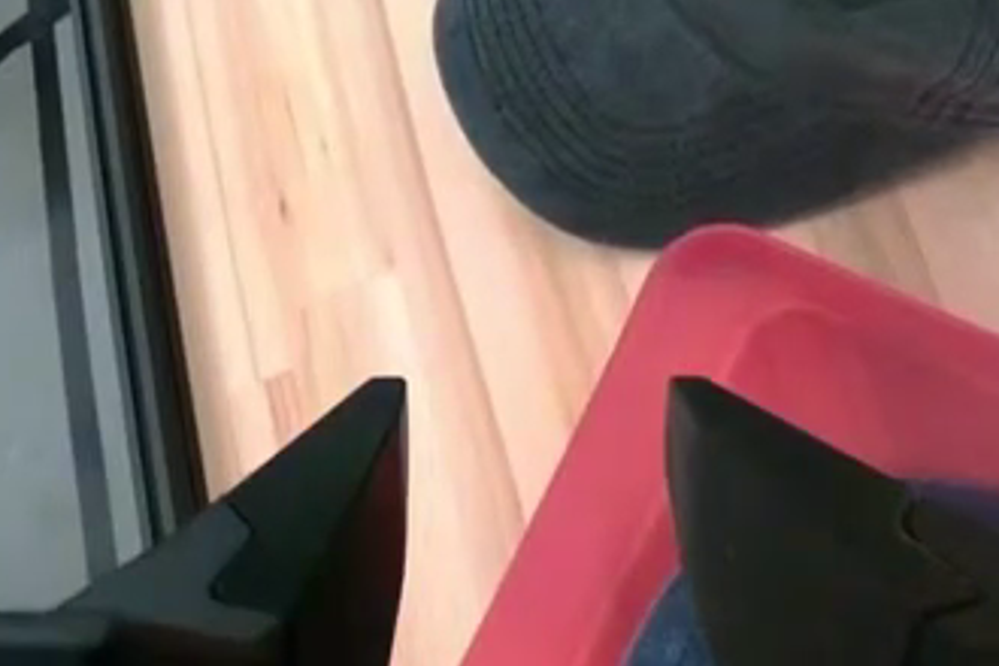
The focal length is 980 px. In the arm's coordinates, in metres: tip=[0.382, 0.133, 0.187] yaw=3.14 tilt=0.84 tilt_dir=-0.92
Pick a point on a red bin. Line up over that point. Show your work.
Red bin: at (746, 322)
Where the gripper would land: (897, 495)
Error right in the image ≈ -0.033 m
Error up in the image ≈ 0.050 m
Image right, in the arm's axes = (cos(yaw), sin(yaw)) = (cos(3.14), sin(3.14)) = (-1.000, 0.002)
Image up, in the arm's axes = (-sin(yaw), cos(yaw)) = (-0.002, -1.000)
Move = error right * image right + error up * image up = -0.033 * (-1.000, 0.002) + 0.050 * (-0.002, -1.000) = (0.033, -0.050) m
New position = tip + move = (0.382, 0.133) + (0.033, -0.050) = (0.415, 0.083) m
Length of the move = sqrt(0.033^2 + (-0.050)^2) = 0.060 m
Lined up to begin with (within 0.02 m)? 0.060 >= 0.02, so no
